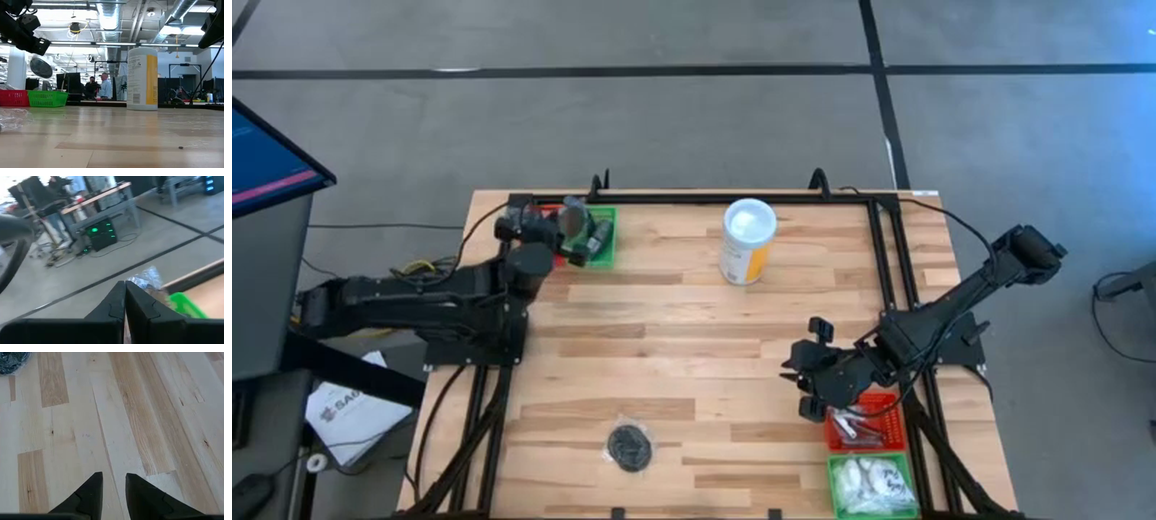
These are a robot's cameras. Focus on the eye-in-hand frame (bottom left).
lateral offset of the puck at pixel (6, 361) from the gripper fingers? (in metres) Roughly is fine.
=> 0.18 metres left
What's the distance from my viewpoint to the puck at pixel (6, 361)? (in metres) Roughly is fine.
=> ~0.32 metres
on the wrist cam picture how far up or down is the puck at pixel (6, 361) from where the fingers aim
(in metres) Roughly is fine.
=> 0.09 metres up
